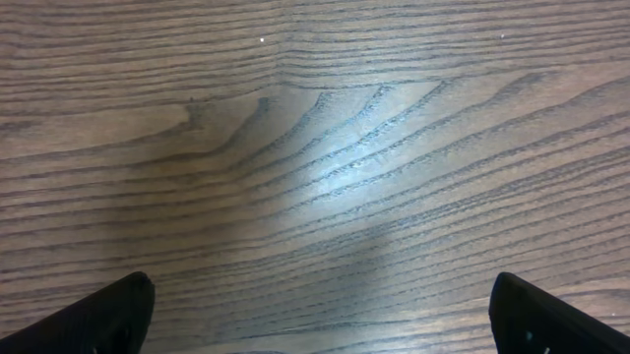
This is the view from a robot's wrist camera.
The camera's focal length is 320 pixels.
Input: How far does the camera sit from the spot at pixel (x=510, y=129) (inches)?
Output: Approximately 6.7 in
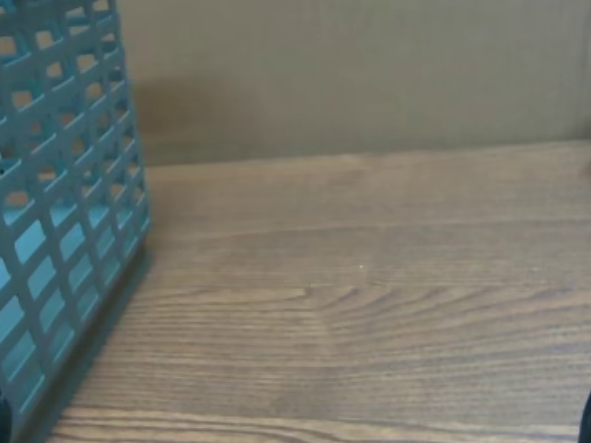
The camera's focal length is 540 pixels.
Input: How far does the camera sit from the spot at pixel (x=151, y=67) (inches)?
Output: Approximately 24.9 in
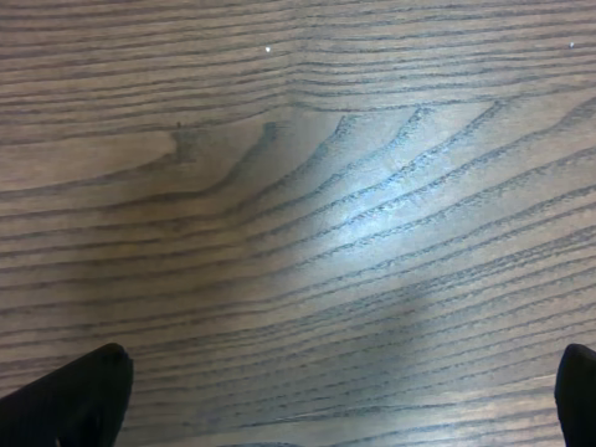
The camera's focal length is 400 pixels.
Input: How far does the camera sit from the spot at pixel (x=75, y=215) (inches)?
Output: Approximately 6.5 in
